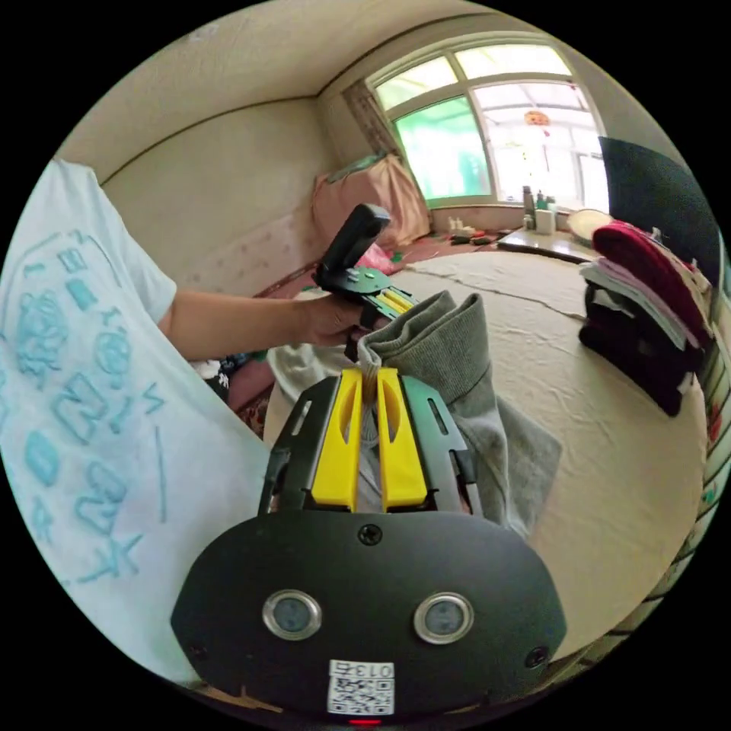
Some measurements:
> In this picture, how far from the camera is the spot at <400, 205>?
It's 61.6in away.
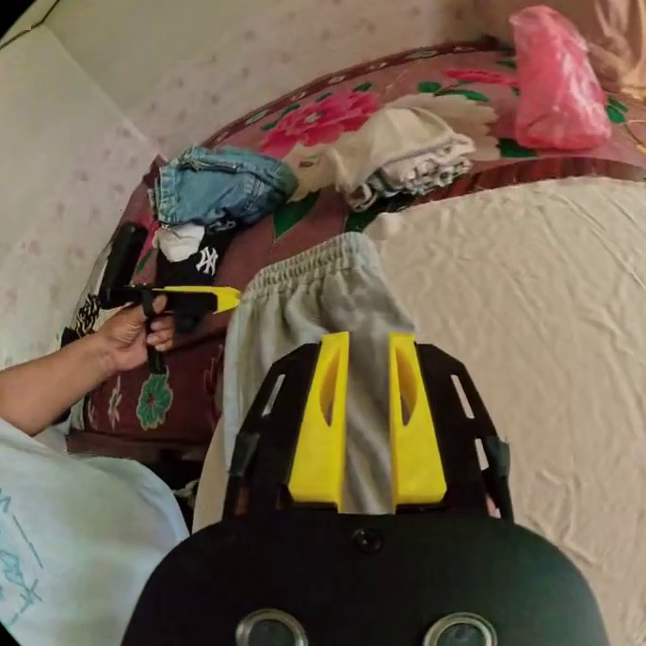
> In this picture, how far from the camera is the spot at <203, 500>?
It's 13.3in away.
